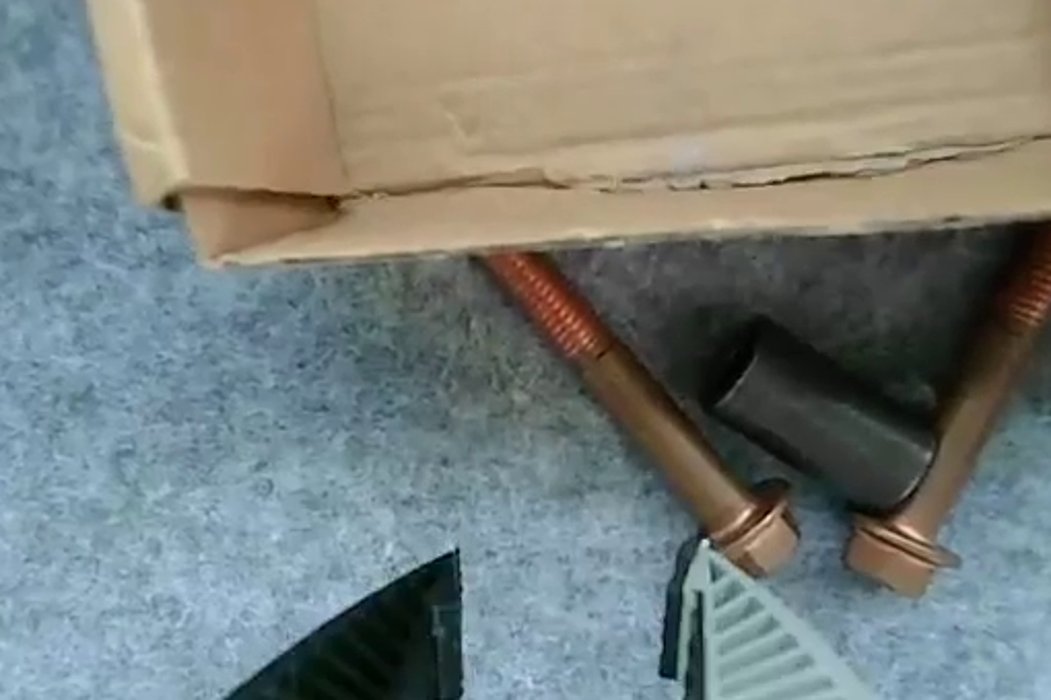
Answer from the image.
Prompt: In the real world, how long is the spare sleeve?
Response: Approximately 36 millimetres.

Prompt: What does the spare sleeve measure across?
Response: Approximately 16 millimetres.

